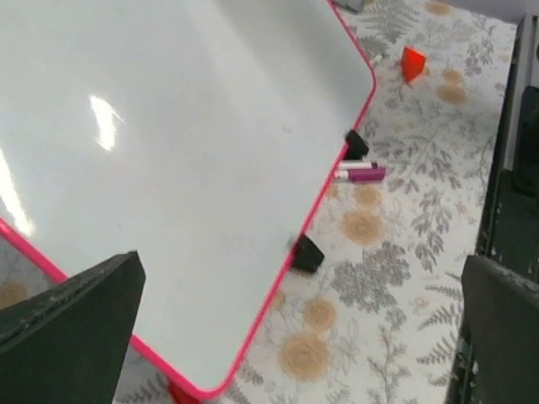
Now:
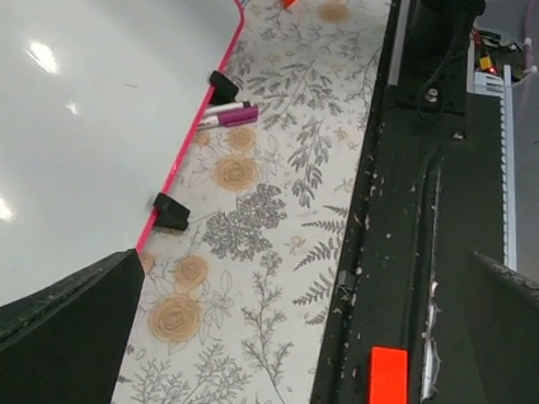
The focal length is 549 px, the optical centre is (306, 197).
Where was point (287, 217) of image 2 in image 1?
[411, 278]
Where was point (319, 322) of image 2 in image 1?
[442, 384]
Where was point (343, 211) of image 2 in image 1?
[464, 281]
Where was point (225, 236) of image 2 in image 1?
[352, 287]
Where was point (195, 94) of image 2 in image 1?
[332, 148]
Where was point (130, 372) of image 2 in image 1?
[259, 403]
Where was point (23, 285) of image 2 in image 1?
[186, 298]
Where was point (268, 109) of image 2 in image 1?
[393, 173]
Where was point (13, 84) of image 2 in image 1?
[202, 111]
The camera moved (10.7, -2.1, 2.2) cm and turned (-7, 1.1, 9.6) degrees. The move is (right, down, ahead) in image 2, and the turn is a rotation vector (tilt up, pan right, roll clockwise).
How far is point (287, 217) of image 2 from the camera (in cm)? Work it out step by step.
Same point in image 1: (411, 278)
Lens distortion: small
Without the rotation = (411, 278) rotated by (7, -1.1, -9.6) degrees = (406, 193)
Disparity in x = 406 - 287 = 119 px
Pixels from centre = 406 - 306 = 100 px
Depth = (focal length · move right - pixels from centre · move ahead) / disparity = (549 · 10.7 - 100 · 2.2) / 119 = (5874.3 - 220) / 119 = 5654.3 / 119 = 47.5 cm
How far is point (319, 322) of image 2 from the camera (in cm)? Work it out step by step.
Same point in image 1: (442, 384)
Lens distortion: small
Without the rotation = (442, 384) rotated by (7, -1.1, -9.6) degrees = (450, 288)
Disparity in x = 450 - 319 = 131 px
Pixels from centre = 450 - 306 = 144 px
Depth = (focal length · move right - pixels from centre · move ahead) / disparity = (549 · 10.7 - 144 · 2.2) / 131 = (5874.3 - 316.8) / 131 = 5557.5 / 131 = 42.4 cm
